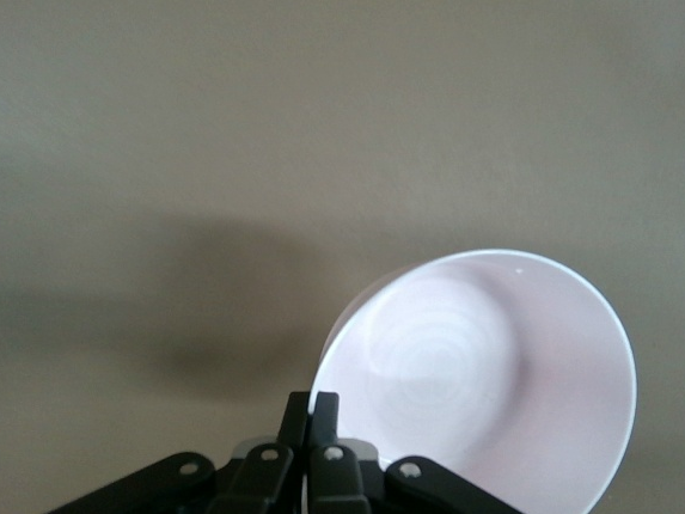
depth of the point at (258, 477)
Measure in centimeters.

Close to 11.0 cm.

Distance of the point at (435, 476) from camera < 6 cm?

No.

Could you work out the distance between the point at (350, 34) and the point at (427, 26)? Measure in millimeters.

Roughly 53 mm in a straight line.

